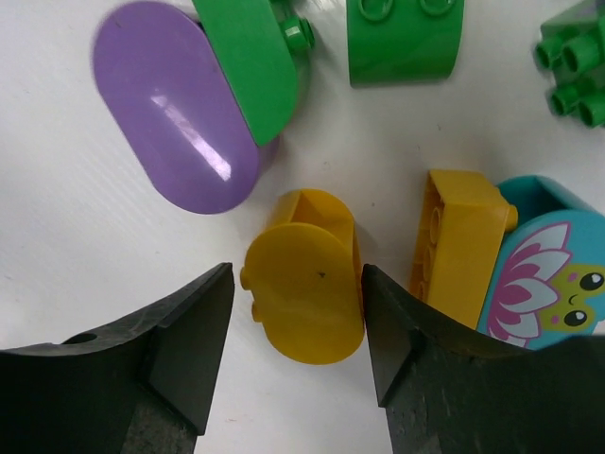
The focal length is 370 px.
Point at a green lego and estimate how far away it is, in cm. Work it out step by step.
Location: (402, 40)
Opposite edges: (348, 42), (459, 42)
Span in the image = 459 - 348 = 111 px
Real span ≈ 3.1 cm
Distance from the camera = focal length * real span / span in the image = 370 * 3.1 / 111 = 10.3 cm
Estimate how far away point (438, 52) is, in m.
0.104
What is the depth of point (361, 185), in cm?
14.3
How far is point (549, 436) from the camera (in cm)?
3.7
